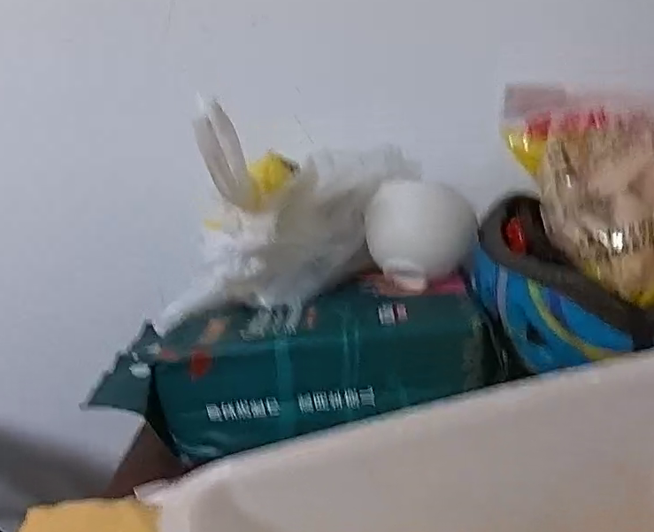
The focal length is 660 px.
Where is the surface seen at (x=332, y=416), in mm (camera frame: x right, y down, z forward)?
(3, 110, 476)

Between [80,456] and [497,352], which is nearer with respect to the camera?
[497,352]

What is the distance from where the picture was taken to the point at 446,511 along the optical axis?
0.242 m

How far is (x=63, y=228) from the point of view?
25.74 inches

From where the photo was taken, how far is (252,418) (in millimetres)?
483

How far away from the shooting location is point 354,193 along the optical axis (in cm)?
53.0

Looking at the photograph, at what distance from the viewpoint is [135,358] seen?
56.6cm

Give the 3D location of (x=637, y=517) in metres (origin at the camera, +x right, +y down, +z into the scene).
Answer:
(0.148, 0.116, 0.273)

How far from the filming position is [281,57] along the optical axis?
0.591 meters

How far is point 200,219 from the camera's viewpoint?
2.112 ft

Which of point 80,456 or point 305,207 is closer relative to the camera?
point 305,207

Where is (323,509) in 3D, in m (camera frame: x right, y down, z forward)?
(-0.002, 0.087, 0.227)

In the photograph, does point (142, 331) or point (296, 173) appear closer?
point (296, 173)

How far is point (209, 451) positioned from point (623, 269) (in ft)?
1.111

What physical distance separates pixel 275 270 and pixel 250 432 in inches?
5.04

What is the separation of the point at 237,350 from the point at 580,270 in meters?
0.258

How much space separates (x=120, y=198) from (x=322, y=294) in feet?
0.796

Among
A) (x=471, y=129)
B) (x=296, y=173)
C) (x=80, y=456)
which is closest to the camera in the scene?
(x=296, y=173)

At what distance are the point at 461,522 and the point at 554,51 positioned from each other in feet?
1.550

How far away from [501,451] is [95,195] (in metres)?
0.524

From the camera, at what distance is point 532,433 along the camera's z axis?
242mm

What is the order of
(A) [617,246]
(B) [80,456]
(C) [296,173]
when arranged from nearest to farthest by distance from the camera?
(A) [617,246] < (C) [296,173] < (B) [80,456]

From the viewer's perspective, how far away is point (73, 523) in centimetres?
35.9
